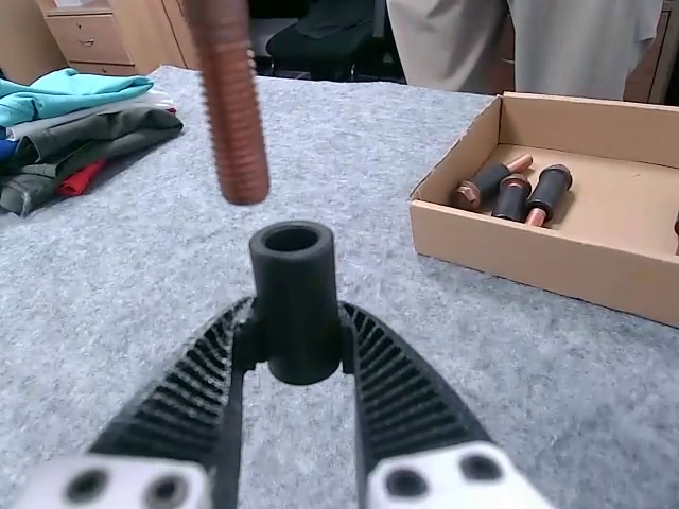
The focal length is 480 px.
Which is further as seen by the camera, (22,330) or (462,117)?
(462,117)

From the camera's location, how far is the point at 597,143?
333 millimetres

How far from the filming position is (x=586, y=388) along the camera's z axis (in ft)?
0.696

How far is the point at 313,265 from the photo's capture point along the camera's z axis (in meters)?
0.111

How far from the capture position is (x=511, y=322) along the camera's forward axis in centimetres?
24.5

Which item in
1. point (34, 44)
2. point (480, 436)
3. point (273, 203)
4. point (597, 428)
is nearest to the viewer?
point (480, 436)

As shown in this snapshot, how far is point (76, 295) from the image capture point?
33.0 centimetres

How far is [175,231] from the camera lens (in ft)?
1.195

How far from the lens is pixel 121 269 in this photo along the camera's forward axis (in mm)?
342

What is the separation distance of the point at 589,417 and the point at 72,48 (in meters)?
1.916

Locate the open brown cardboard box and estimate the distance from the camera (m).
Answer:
(509, 248), 0.254 m

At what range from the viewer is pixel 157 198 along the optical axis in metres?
0.408

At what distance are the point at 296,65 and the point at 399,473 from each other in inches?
67.27

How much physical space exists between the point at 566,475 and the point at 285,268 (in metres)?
0.153

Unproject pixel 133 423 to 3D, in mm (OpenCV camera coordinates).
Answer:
(-35, 31, 85)

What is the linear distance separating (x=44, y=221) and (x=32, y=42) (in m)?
1.891

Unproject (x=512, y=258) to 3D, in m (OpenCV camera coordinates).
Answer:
(0.095, 0.006, 0.257)

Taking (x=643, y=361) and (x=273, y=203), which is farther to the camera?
(x=273, y=203)
